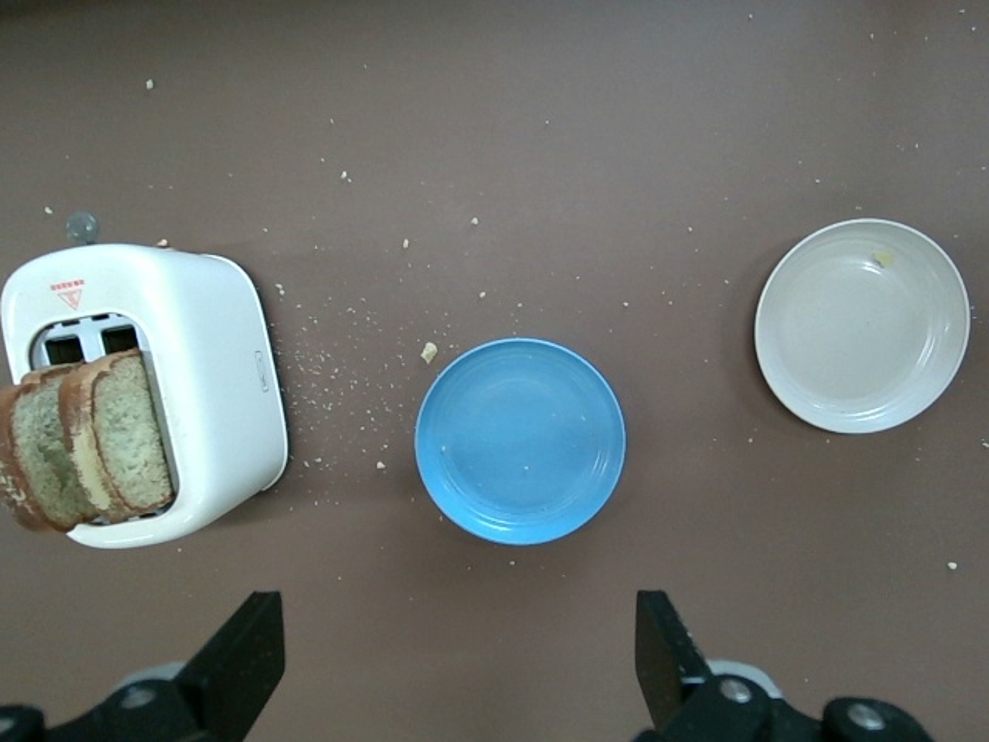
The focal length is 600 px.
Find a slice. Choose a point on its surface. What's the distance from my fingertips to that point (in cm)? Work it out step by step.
Where the fingertips would meet: at (462, 604), depth: about 16.4 cm
Slice: at (104, 398), depth: about 38.5 cm
Ahead = object depth - fingertip depth = 38.5 - 16.4 = 22.1 cm
Right of the fingertips: about -24.6 cm
Down from the fingertips: about -4.9 cm
Distance = sqrt(ahead^2 + right^2 + down^2) = sqrt(22.1^2 + (-24.6)^2 + (-4.9)^2) = 33.4 cm
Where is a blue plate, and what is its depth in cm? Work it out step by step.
Location: (519, 428)
Edge pixels: (416, 441), (625, 441)
Size in the image = 625 - 416 = 209 px
True size: about 19.8 cm
Depth = focal length * true size / size in the image = 600 * 19.8 / 209 = 56.8 cm
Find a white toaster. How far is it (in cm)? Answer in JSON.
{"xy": [87, 302], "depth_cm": 41.8}
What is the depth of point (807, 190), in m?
0.561
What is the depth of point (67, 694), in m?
0.623
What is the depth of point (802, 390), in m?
0.569
